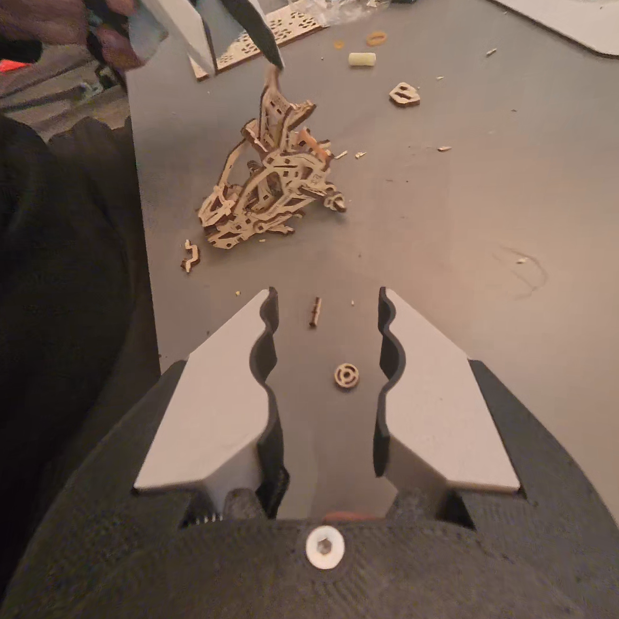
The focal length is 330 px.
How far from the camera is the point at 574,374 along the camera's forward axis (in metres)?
0.146

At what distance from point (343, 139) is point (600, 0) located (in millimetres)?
261

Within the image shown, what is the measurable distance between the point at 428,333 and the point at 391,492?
8.6cm

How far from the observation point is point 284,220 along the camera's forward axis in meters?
0.238

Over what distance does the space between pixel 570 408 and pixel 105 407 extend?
25.0cm

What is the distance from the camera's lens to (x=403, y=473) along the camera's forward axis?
0.068 metres

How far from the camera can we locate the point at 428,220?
0.214 meters

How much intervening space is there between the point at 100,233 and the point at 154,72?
0.987ft

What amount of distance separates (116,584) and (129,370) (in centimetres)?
18.9

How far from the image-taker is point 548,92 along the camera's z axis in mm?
246

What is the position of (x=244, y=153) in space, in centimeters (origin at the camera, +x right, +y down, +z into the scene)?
(-5.6, -13.8, 30.1)

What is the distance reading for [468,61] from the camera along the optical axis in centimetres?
29.0

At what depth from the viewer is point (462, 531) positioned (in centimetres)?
4.9

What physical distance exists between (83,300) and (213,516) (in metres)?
0.198

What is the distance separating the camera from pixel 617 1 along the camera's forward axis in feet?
0.898

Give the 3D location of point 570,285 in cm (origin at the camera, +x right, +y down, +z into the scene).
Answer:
(14.1, -1.3, 16.8)

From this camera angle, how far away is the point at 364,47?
0.344m

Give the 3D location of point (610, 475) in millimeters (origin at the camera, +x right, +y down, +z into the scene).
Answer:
(124, 69, 124)
